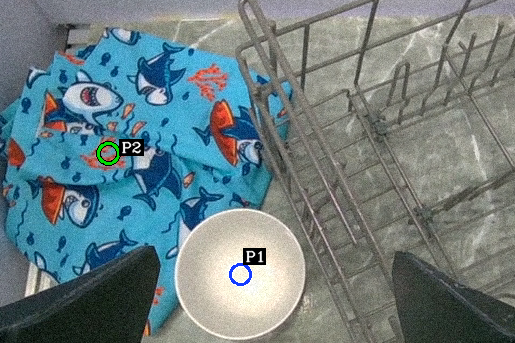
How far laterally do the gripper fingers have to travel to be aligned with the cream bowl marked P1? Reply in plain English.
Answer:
The lateral offset of the cream bowl marked P1 from the gripper fingertips is 4.6 cm to the left.
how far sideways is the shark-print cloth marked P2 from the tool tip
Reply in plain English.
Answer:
The arm's lateral step to align the jaws with the shark-print cloth marked P2 is 18.6 cm to the left.
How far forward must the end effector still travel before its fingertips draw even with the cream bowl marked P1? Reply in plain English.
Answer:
Moving straight along its axis, the tool tip reaches the level of the cream bowl marked P1 after 14.0 cm.
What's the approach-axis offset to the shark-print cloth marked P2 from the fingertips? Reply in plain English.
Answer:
The approach-axis offset between the TCP and the shark-print cloth marked P2 is 23.9 cm.
